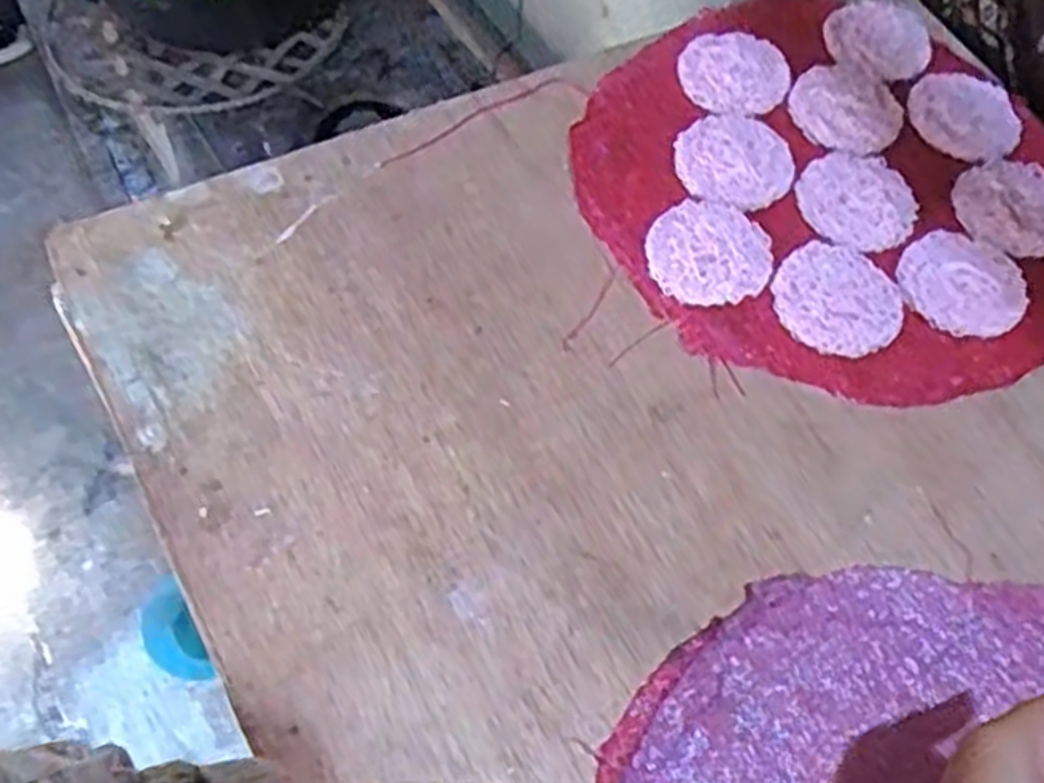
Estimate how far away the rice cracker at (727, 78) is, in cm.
71.6
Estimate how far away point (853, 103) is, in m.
0.70
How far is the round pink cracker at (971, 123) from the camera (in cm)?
71.7
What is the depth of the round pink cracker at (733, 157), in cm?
67.7
